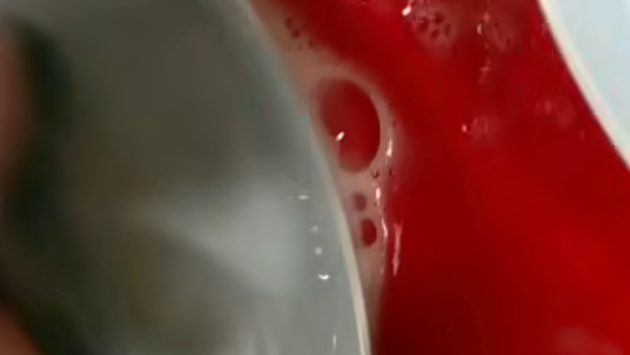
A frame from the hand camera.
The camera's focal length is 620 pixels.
Measured from the camera, the tray floor at (524, 254) is 9.2 centimeters away.
The distance between the lens and pixel (451, 105) is 9.6 centimeters.
The distance between the camera and pixel (361, 6) comes out to 10.1 centimeters.
The Euclidean distance from pixel (451, 105) to the tray floor at (524, 254) measures 2.6 centimeters.
As the crow flies, pixel (361, 6) to pixel (239, 239) is 4.5 centimeters.
Between pixel (527, 98) and pixel (105, 4), the one that comes first in depth is pixel (527, 98).
The estimated depth of pixel (239, 239) from the camera is 11.0 centimeters.
As far as I can tell, pixel (35, 119) is 12.3 centimeters from the camera.
